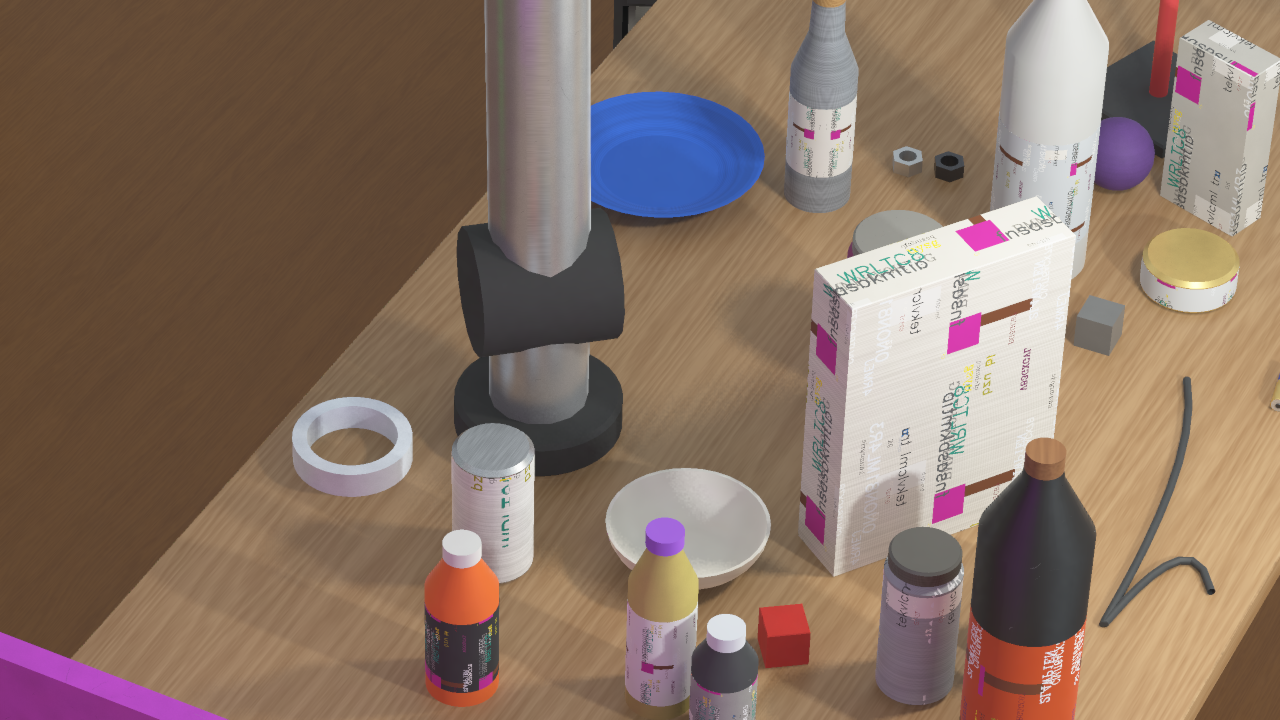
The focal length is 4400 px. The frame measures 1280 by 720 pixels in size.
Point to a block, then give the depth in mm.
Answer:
[1099,325], 3791 mm

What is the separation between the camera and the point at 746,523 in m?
3.600

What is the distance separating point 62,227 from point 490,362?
1.460 meters

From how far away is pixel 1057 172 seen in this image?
3.799 meters

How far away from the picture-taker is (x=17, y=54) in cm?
527.4

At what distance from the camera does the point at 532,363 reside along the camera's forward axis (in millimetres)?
3623

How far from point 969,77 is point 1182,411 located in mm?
504

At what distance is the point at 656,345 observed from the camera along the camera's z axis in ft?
12.477

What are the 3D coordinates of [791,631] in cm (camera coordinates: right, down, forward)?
(12.0, 21.4, 347.7)

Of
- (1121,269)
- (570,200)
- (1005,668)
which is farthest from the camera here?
(1121,269)

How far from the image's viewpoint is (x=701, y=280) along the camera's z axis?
3874 mm

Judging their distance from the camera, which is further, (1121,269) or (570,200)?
(1121,269)

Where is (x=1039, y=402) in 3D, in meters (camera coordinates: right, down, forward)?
(0.325, 0.035, 3.579)

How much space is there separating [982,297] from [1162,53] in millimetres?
656

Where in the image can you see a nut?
(949,166)

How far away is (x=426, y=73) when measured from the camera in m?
5.264

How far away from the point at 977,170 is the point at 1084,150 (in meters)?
0.225

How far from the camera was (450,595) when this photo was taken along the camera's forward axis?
11.110 ft

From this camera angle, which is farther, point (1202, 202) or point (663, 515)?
point (1202, 202)
